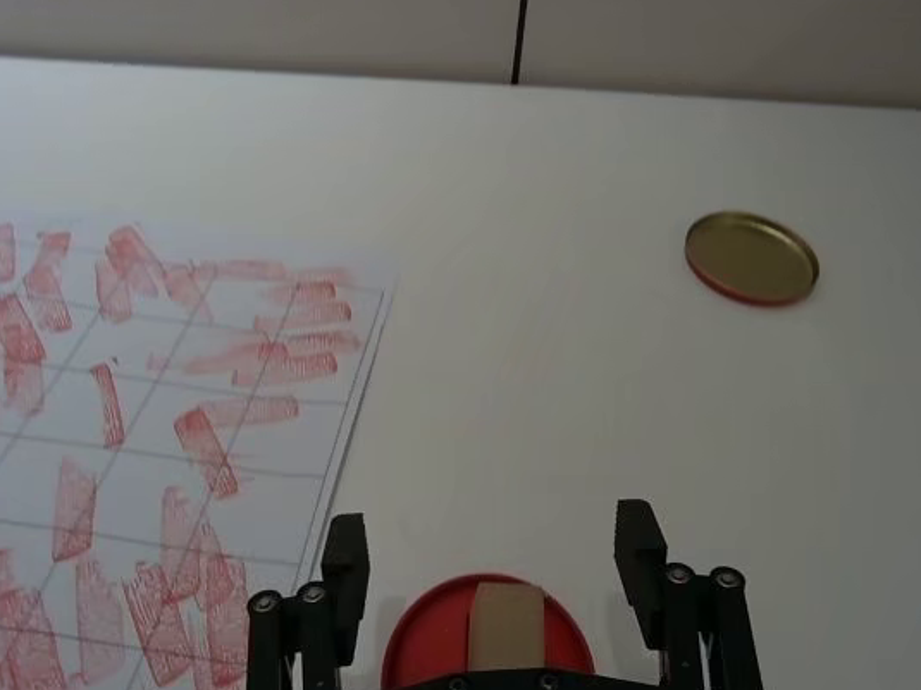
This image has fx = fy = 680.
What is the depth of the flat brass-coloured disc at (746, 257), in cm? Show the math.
Real span ≈ 6.5 cm
Edge pixels: (685, 237), (816, 281)
Span in pixels = √((816 - 685)² + (281 - 237)²) = 138 px
Distance = focal length × real span / span in pixels = 680 × 6.5 / 138 = 32.0 cm
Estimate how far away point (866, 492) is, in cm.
25.5
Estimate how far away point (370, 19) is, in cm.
40.8
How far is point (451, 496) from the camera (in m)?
0.243
